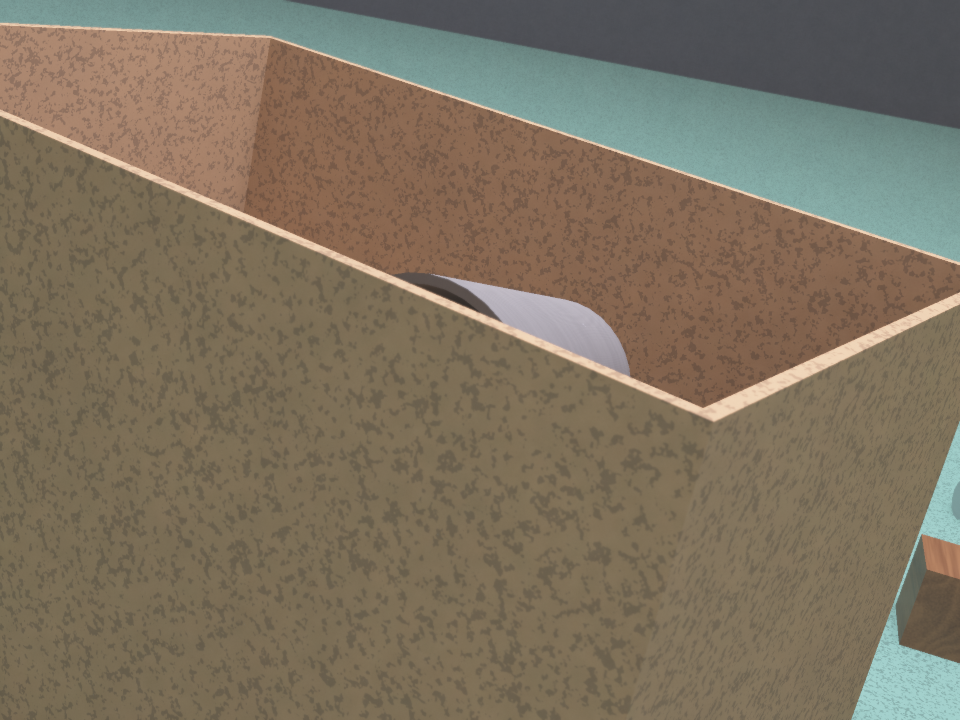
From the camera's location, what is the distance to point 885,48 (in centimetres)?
313.1

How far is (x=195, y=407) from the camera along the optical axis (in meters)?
0.368

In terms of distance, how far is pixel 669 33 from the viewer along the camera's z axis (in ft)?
9.831

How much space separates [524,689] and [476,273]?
1.061 ft

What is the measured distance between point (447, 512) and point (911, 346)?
0.163 meters

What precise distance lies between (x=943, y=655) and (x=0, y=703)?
45.8 cm

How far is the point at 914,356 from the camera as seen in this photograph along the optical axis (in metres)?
0.407

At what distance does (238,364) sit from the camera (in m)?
0.356

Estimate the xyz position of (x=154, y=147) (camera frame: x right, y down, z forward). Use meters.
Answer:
(-0.155, -0.101, 0.630)

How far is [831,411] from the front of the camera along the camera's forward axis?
351mm

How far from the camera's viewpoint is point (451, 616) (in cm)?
32.8

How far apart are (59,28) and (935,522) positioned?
59.7cm

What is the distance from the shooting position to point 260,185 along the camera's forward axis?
687mm

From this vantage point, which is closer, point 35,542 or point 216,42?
point 35,542

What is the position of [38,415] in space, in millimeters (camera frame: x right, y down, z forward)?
(-137, 17, 409)

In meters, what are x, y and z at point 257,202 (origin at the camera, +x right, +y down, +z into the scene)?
(-0.116, -0.082, 0.690)

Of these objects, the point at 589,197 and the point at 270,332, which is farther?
the point at 589,197

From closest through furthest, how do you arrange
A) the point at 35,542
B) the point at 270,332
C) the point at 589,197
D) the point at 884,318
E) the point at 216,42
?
the point at 270,332 < the point at 35,542 < the point at 884,318 < the point at 589,197 < the point at 216,42

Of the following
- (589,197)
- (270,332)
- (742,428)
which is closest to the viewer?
(742,428)

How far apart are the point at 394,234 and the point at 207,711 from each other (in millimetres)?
306

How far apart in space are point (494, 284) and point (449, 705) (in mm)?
306

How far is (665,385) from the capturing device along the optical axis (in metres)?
0.572
